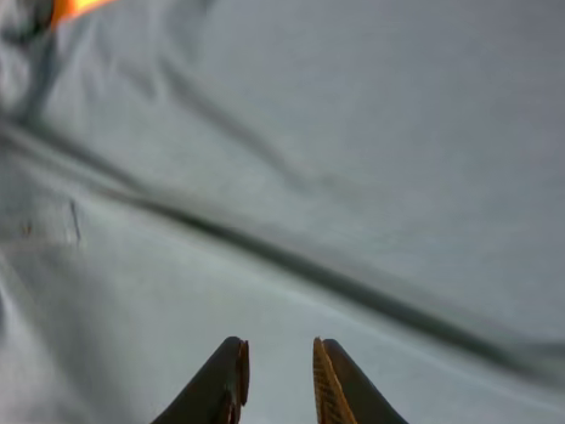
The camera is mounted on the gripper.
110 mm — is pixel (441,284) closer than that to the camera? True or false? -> False.
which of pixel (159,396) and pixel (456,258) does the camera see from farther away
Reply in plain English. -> Probably pixel (159,396).
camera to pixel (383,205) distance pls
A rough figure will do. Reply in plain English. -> Looks like 244 mm.
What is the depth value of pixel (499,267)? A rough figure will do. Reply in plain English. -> Roughly 220 mm from the viewpoint.
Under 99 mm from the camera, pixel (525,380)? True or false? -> False.
